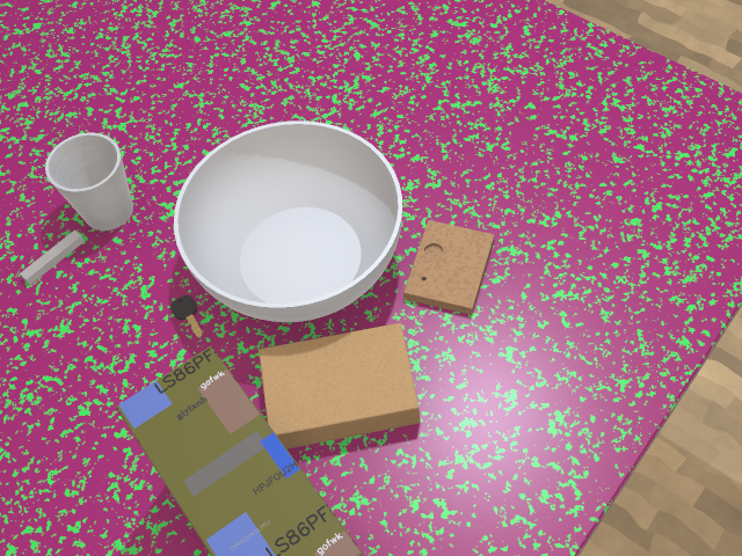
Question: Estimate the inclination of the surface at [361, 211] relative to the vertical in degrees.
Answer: 42

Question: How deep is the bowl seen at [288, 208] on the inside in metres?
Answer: 0.078

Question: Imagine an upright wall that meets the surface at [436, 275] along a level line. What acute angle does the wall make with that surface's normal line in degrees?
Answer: 0

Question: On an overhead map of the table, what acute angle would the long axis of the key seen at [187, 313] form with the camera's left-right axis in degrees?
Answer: 61

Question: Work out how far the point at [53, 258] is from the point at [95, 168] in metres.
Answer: 0.097

